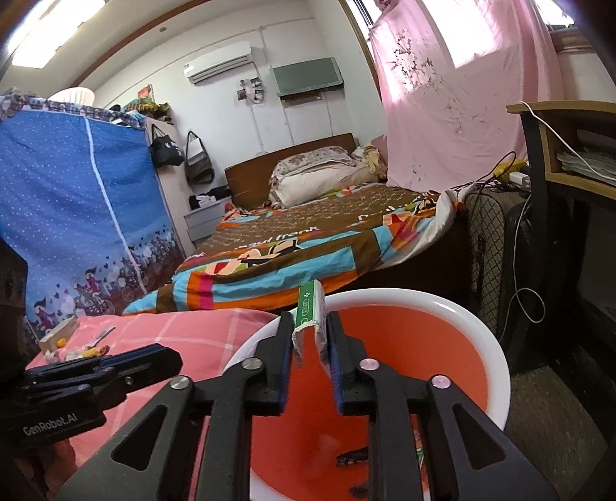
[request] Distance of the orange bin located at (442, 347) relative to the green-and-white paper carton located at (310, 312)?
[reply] ~0.208 m
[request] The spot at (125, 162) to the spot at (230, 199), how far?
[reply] ~1.208 m
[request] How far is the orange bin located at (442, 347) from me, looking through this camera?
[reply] ~0.221 m
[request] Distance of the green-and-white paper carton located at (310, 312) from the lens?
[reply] ~0.103 m
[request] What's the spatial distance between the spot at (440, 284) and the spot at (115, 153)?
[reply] ~1.877 m
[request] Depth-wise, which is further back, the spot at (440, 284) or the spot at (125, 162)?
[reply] the spot at (125, 162)
